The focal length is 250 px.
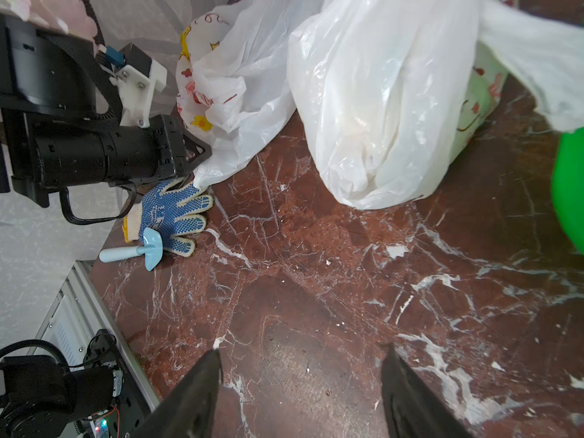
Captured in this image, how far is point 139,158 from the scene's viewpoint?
0.28 m

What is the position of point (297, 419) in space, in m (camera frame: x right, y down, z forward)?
(0.006, 0.204, 0.267)

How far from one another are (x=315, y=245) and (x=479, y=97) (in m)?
0.21

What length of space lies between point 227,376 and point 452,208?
0.33 metres

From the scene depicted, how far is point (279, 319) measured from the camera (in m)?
0.31

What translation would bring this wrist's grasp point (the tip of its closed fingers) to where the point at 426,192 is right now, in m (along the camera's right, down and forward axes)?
(0.116, -0.073, 0.119)

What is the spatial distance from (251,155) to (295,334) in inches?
10.00

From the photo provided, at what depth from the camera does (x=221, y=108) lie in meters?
0.36

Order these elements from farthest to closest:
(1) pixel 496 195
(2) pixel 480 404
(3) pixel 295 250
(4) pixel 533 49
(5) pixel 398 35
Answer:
(3) pixel 295 250 > (1) pixel 496 195 > (2) pixel 480 404 > (5) pixel 398 35 > (4) pixel 533 49

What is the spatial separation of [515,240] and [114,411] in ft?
1.87

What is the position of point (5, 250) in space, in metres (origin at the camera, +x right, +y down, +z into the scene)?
(-0.568, 0.058, 0.502)

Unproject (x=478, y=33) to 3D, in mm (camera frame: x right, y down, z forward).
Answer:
(122, -114, 159)

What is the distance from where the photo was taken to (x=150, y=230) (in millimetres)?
445

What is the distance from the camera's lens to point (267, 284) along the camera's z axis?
1.073 feet

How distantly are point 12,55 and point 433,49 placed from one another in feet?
0.99

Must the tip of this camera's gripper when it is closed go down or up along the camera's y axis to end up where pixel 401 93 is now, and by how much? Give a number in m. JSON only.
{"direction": "up", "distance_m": 0.137}

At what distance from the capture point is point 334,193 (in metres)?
0.26

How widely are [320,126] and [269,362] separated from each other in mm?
260

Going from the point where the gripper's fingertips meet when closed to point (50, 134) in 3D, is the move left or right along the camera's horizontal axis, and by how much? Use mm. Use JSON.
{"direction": "left", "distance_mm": 208}

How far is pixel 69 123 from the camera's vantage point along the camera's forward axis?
8.93 inches

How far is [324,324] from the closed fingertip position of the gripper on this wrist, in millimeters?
197

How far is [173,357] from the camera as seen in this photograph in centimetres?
37.5

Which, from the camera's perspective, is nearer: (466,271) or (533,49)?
(533,49)

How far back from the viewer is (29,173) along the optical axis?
0.721ft

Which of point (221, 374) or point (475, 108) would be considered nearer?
point (475, 108)

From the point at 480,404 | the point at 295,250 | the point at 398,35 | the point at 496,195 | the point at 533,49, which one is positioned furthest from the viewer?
the point at 295,250

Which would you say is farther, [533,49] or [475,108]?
[475,108]
